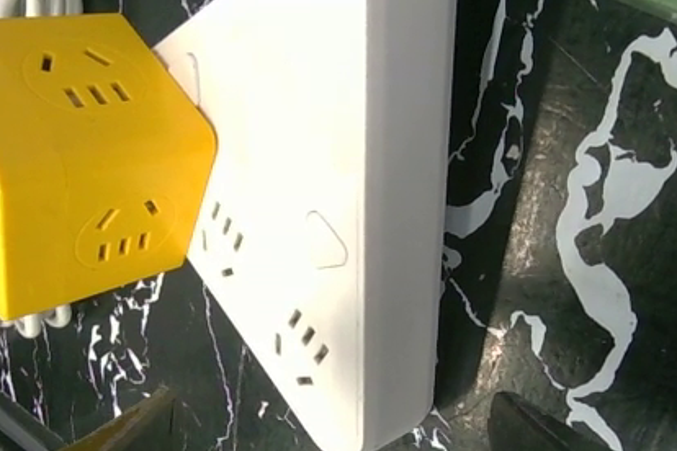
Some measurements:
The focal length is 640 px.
1. On a centred gripper, which side is a bumper pad against the yellow plug at (66, 151) least needed, left or right?
right
2. If the white power strip at (316, 67) were shoved straight away from the yellow plug at (66, 151), which way would it slide in the camera's view, right or left?
right
